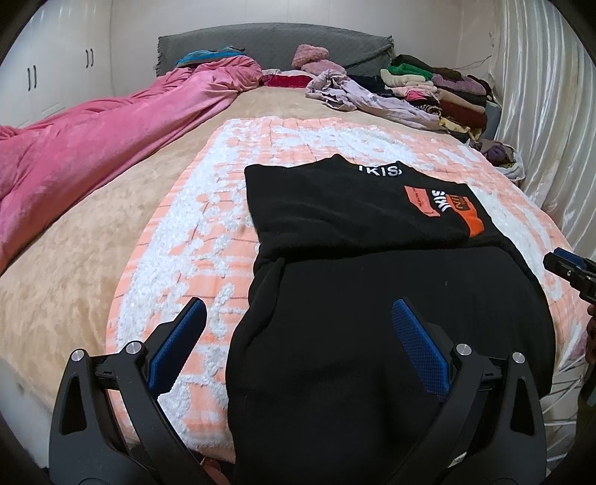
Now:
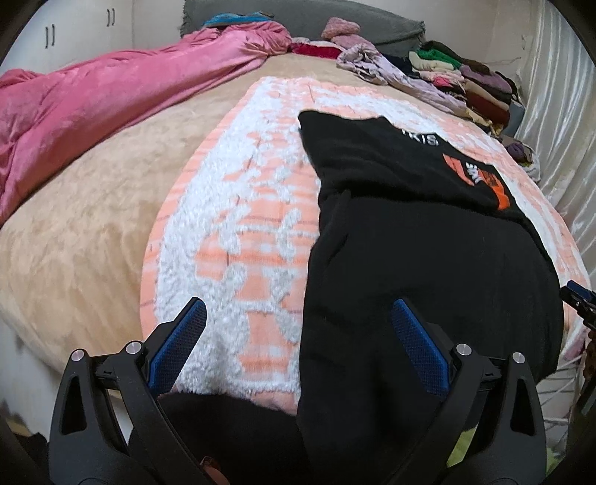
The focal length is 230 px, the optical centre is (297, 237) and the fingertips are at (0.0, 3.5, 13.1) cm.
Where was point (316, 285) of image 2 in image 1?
[236, 369]
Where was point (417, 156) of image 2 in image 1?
[369, 199]
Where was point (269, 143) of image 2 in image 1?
[216, 206]
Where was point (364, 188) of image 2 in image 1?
[299, 253]
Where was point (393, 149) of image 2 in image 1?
[340, 197]
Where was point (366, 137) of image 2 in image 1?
[310, 187]
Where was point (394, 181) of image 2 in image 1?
[334, 239]
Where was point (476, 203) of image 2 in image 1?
[438, 240]
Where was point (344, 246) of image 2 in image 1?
[268, 325]
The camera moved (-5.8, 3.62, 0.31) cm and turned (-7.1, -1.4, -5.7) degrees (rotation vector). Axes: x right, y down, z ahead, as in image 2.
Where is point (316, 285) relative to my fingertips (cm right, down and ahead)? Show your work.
Match in image 1: (236, 369)
Lens distortion: too large to triangulate
Estimated depth ≈ 13.9 cm
Right of the camera = (x − centre x) × depth ÷ focal length = (316 − 297) × 13.9 ÷ 230 = 1.1 cm
Down from the camera = (y − centre y) × depth ÷ focal length = (285 − 237) × 13.9 ÷ 230 = 2.9 cm
From the fingertips = (right, down, depth) − fingertips = (1.1, 2.9, 13.9) − (0.0, 3.5, 13.1) = (1.1, -0.6, 0.8) cm
Between the fingers? maybe
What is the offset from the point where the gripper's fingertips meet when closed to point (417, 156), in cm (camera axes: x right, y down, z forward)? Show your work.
Match in image 1: (369, 199)
Lens distortion: too large to triangulate
Estimated depth ≈ 27.1 cm
Right of the camera ≈ 16.5 cm
Down from the camera ≈ -11.1 cm
From the fingertips = (right, down, depth) − fingertips = (16.5, -11.1, 27.1) − (0.0, 3.5, 13.1) = (16.5, -14.6, 14.0) cm
Between the fingers? no
